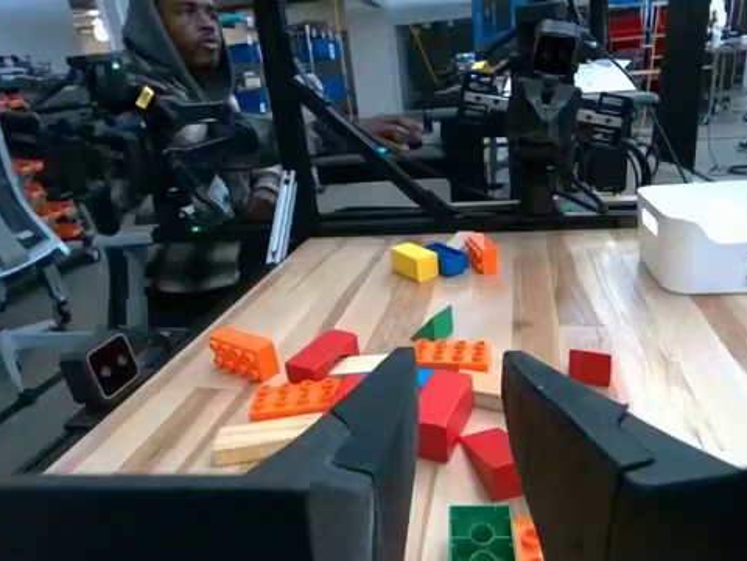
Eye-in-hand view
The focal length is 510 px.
To avoid the green block located at (x=480, y=535), does the gripper go right or left?
1: left 2: right
1
Judging by the photo, is the red block located at (x=335, y=345) left of the gripper fingertips or right of them?
1: right 2: left
2
With respect to the green block located at (x=480, y=535), is the orange block located at (x=245, y=351) on the right or the left as seen in the photo?
1: right 2: left
2
Which vertical direction in the frame gets the green block located at (x=480, y=535) over to the red block located at (x=335, y=345)?
1: up 2: down
1
